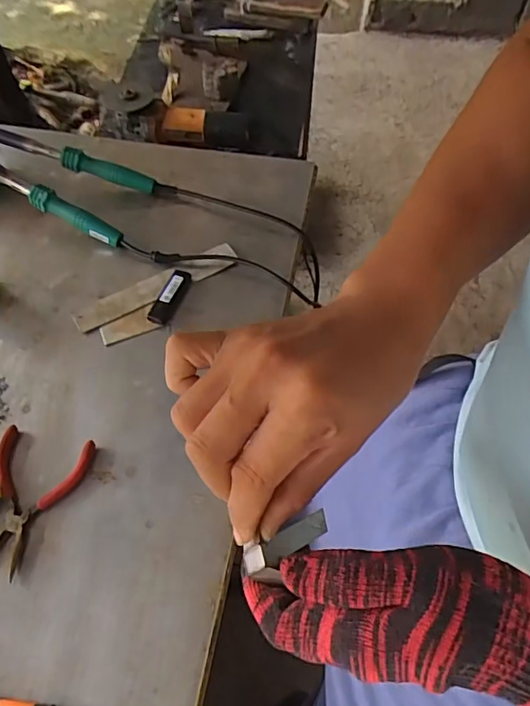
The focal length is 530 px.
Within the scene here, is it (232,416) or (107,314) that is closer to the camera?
(232,416)

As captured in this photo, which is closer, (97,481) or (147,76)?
(97,481)

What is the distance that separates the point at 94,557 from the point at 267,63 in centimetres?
106.7

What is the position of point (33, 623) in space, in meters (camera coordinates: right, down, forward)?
(-0.210, 0.245, 0.451)

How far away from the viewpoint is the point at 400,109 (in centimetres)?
223.2

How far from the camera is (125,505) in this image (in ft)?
1.677

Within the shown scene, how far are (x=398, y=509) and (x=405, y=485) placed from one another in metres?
0.021

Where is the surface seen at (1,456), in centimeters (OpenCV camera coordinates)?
(-27.5, 10.8, 53.1)

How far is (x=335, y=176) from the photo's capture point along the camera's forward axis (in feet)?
6.431

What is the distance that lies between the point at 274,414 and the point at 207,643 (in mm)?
322

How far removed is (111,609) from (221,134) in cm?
87.4

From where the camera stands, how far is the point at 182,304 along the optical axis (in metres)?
0.648

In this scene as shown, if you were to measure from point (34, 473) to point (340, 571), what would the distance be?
40.3cm

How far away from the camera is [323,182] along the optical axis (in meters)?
1.934

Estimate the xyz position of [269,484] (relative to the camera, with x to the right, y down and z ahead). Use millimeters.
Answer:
(2, 59, 234)

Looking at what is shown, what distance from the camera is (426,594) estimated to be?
229 millimetres

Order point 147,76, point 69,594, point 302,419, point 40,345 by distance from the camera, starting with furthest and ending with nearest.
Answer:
point 147,76
point 40,345
point 69,594
point 302,419

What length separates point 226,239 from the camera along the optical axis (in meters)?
0.716

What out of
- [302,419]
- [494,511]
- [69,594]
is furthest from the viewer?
[69,594]

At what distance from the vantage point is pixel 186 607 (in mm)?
462

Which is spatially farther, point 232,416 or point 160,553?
point 160,553

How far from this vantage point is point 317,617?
24.9cm

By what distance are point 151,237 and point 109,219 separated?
2.44 inches
